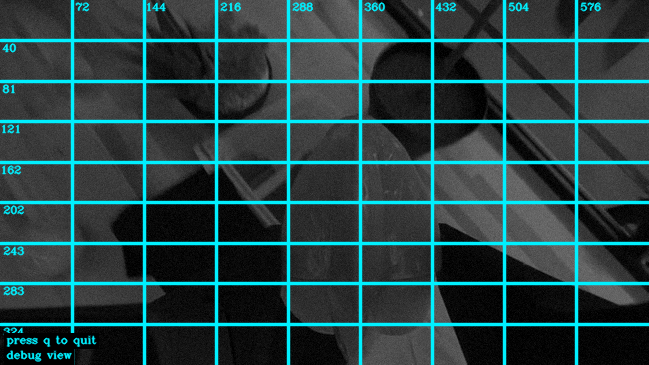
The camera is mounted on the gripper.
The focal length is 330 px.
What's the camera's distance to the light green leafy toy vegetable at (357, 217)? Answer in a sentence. The distance between the lens and the light green leafy toy vegetable at (357, 217) is 8.6 centimeters.
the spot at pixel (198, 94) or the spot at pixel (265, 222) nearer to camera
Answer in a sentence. Looking at the spot at pixel (198, 94) and the spot at pixel (265, 222), what sits nearer the lens is the spot at pixel (265, 222).
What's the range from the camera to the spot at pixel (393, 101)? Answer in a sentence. As far as I can tell, the spot at pixel (393, 101) is 33.0 centimeters from the camera.
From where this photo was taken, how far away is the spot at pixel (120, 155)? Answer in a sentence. Along the camera's viewing axis, the spot at pixel (120, 155) is 34.6 centimeters out.
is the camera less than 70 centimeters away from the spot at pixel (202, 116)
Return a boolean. true
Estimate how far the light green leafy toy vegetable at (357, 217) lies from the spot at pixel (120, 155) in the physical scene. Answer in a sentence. The estimated distance from the light green leafy toy vegetable at (357, 217) to the spot at pixel (120, 155) is 35.0 centimeters.
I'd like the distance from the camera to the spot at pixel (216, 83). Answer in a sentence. The picture puts the spot at pixel (216, 83) at a depth of 31.3 centimeters.
